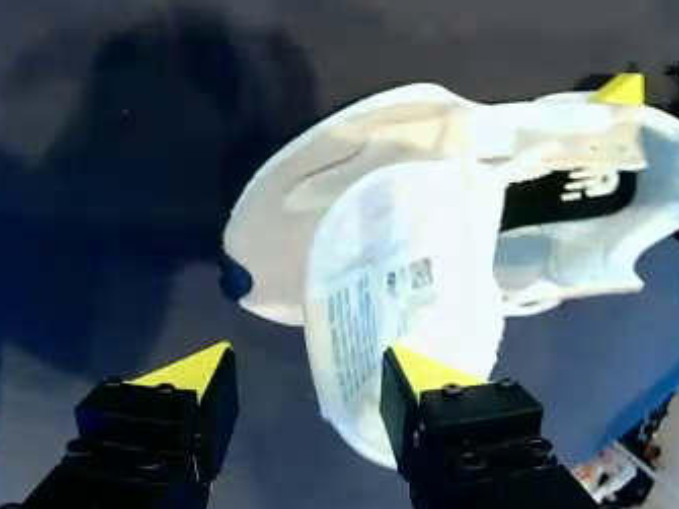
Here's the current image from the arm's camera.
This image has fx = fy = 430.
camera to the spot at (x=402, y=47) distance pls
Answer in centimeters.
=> Close to 21.3 centimeters.
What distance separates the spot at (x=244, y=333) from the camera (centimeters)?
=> 24.4 centimeters, roughly.
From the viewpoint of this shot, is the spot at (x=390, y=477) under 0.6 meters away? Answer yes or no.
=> Yes
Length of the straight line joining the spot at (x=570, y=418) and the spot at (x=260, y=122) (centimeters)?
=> Close to 41.7 centimeters.
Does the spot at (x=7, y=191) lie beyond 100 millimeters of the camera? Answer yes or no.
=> Yes
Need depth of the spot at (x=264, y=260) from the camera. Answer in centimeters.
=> Around 17.1 centimeters.
